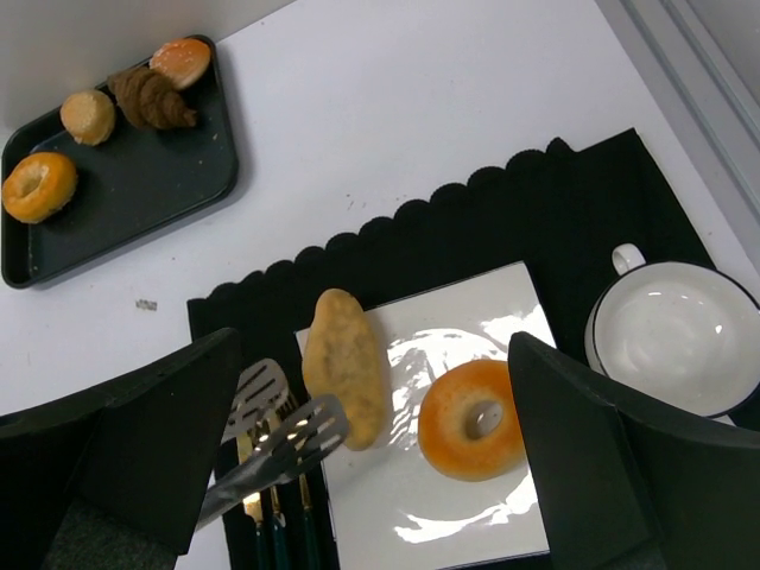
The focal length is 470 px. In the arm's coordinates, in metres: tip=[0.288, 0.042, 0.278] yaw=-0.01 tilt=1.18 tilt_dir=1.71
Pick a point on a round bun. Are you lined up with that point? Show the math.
Round bun: at (466, 454)
Spot straight below the gripper: (478, 385)
Gap right in the picture ≈ -0.011 m
Gap up in the picture ≈ -0.048 m
Picture right, in the arm's axes = (cos(yaw), sin(yaw)) = (cos(-0.01), sin(-0.01)) = (1.000, -0.010)
Picture up, in the arm's axes = (-sin(yaw), cos(yaw)) = (0.010, 1.000)
Move = gap right · picture right + gap up · picture up = -0.011 · (1.000, -0.010) + (-0.048) · (0.010, 1.000) = (-0.011, -0.048) m
New position = tip + move = (0.288, 0.042) + (-0.011, -0.048) = (0.277, -0.006) m
Distance to move = √((-0.011)² + (-0.048)²) = 0.049 m
Lined up (within 0.02 m)? 0.049 ≥ 0.02, so no
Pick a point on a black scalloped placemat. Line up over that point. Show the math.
Black scalloped placemat: at (555, 210)
Spot straight below the gripper: (478, 385)
Gap right in the picture ≈ 0.067 m
Gap up in the picture ≈ 0.149 m
Picture right, in the arm's axes = (cos(yaw), sin(yaw)) = (cos(-0.01), sin(-0.01)) = (1.000, -0.010)
Picture up, in the arm's axes = (-sin(yaw), cos(yaw)) = (0.010, 1.000)
Move = gap right · picture right + gap up · picture up = 0.067 · (1.000, -0.010) + 0.149 · (0.010, 1.000) = (0.068, 0.148) m
New position = tip + move = (0.288, 0.042) + (0.068, 0.148) = (0.356, 0.190) m
Distance to move = √(0.068² + 0.148²) = 0.163 m
Lined up before moving (within 0.02 m)? 0.163 ≥ 0.02, so no
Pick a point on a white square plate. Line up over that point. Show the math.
White square plate: at (401, 515)
Spot straight below the gripper: (478, 385)
Gap right in the picture ≈ -0.069 m
Gap up in the picture ≈ -0.099 m
Picture right, in the arm's axes = (cos(yaw), sin(yaw)) = (cos(-0.01), sin(-0.01)) = (1.000, -0.010)
Picture up, in the arm's axes = (-sin(yaw), cos(yaw)) = (0.010, 1.000)
Move = gap right · picture right + gap up · picture up = -0.069 · (1.000, -0.010) + (-0.099) · (0.010, 1.000) = (-0.070, -0.098) m
New position = tip + move = (0.288, 0.042) + (-0.070, -0.098) = (0.218, -0.056) m
Distance to move = √((-0.070)² + (-0.098)²) = 0.120 m
Lined up before moving (within 0.02 m)? 0.120 ≥ 0.02, so no
